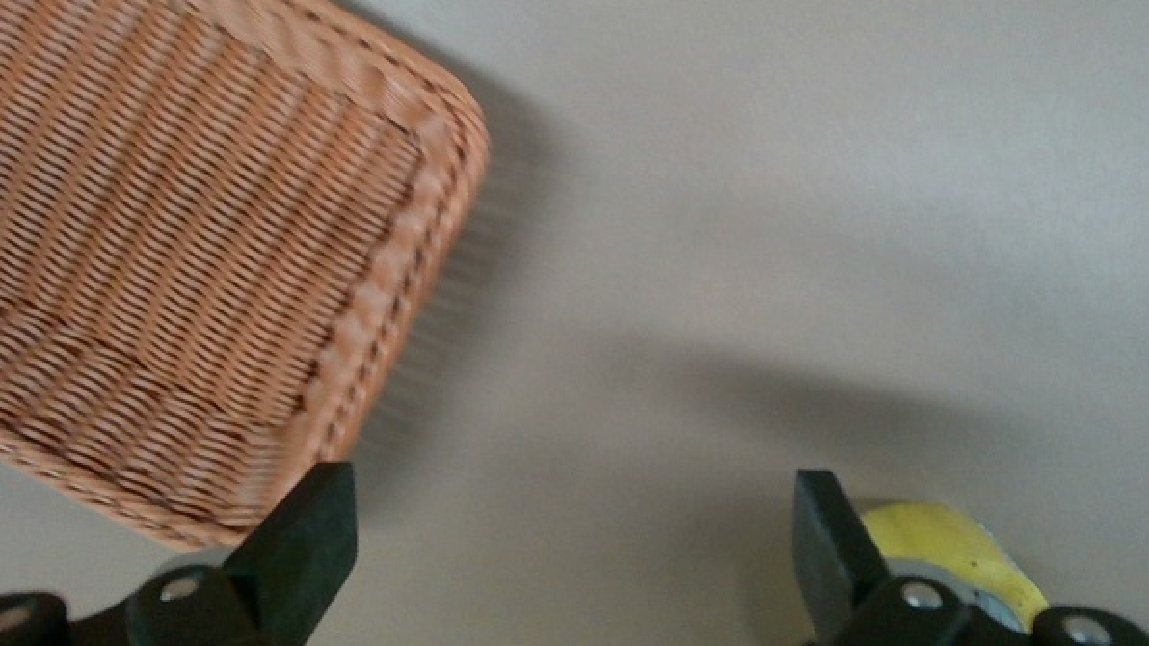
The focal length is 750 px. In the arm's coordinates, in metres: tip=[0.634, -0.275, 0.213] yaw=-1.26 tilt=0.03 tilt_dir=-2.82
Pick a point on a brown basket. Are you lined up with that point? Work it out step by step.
Brown basket: at (241, 174)
Where the gripper would land: (602, 301)
Gap right in the picture ≈ -0.175 m
Gap up in the picture ≈ 0.068 m
Picture right, in the arm's axes = (cos(yaw), sin(yaw)) = (cos(-1.26), sin(-1.26)) = (0.306, -0.952)
Picture up, in the arm's axes = (-sin(yaw), cos(yaw)) = (0.952, 0.306)
Move = gap right × picture right + gap up × picture up = -0.175 × (0.306, -0.952) + 0.068 × (0.952, 0.306) = (0.011, 0.187) m
Goal = tip + move = (0.634, -0.275) + (0.011, 0.187) = (0.645, -0.088) m
Length of the move = √(0.011² + 0.187²) = 0.187 m
Lined up (within 0.02 m)? 0.187 ≥ 0.02, so no
